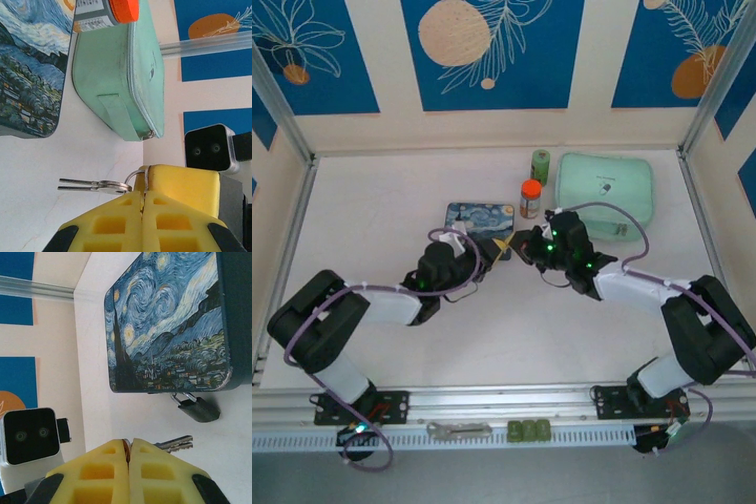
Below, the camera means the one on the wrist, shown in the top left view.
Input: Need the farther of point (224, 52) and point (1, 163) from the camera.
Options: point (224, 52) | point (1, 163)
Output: point (224, 52)
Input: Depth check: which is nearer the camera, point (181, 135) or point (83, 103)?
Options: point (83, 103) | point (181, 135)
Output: point (83, 103)
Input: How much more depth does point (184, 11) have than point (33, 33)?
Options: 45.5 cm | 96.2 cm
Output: 45.5 cm
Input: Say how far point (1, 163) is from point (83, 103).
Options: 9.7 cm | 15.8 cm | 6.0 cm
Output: 15.8 cm
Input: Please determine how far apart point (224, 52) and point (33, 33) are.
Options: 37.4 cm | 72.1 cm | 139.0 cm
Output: 72.1 cm
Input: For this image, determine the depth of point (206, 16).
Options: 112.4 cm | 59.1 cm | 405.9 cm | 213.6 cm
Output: 59.1 cm
